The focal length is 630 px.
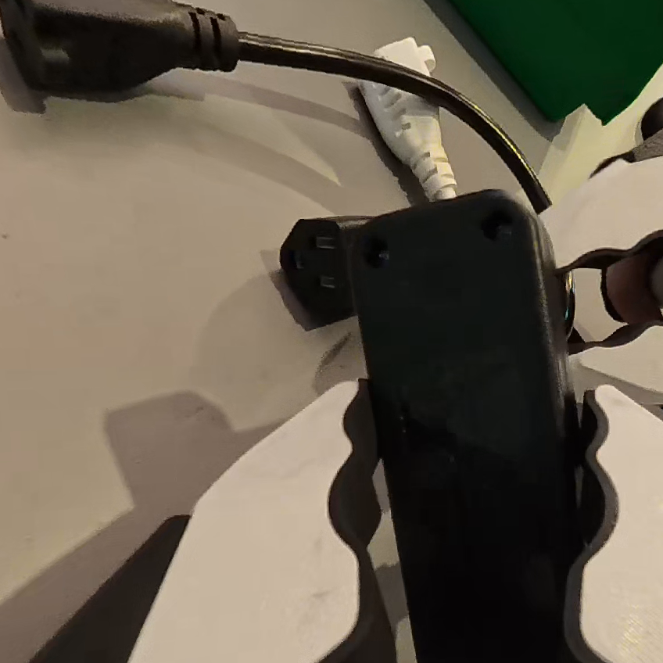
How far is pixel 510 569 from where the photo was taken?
114 mm

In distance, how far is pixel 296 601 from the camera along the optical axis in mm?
77

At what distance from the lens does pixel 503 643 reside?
115mm

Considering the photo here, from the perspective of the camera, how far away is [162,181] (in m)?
0.228
